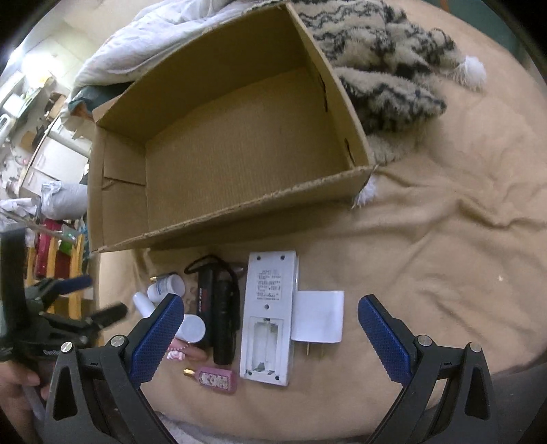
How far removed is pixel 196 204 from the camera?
0.792ft

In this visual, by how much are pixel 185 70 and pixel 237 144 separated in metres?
0.111

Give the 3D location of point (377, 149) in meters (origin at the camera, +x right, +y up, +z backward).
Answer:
(0.103, 0.085, -0.175)

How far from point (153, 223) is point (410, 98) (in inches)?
13.52

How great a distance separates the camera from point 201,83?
19.1 cm

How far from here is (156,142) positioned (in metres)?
0.267

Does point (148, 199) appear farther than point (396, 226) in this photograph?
Yes

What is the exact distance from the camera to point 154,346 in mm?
70

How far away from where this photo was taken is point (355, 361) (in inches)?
5.77

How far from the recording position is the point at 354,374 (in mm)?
143

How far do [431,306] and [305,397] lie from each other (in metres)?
0.139

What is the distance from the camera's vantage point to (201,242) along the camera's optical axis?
0.228 m

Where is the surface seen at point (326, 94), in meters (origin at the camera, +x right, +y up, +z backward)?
(0.046, 0.123, -0.147)

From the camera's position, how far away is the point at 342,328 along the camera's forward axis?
159 mm

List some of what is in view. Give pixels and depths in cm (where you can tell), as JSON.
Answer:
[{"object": "black flashlight", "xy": [218, 307], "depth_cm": 18.5}, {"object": "white charger plug", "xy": [319, 317], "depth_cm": 15.0}, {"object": "white duvet", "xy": [154, 37]}, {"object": "black-and-cream fuzzy blanket", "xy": [382, 68]}, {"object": "wooden rack", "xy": [52, 257]}, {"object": "pink perfume bottle", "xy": [216, 378], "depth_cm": 16.8}]

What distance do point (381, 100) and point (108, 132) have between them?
1.105ft

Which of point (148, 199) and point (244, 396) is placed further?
point (148, 199)

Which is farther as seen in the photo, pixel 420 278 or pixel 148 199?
pixel 148 199
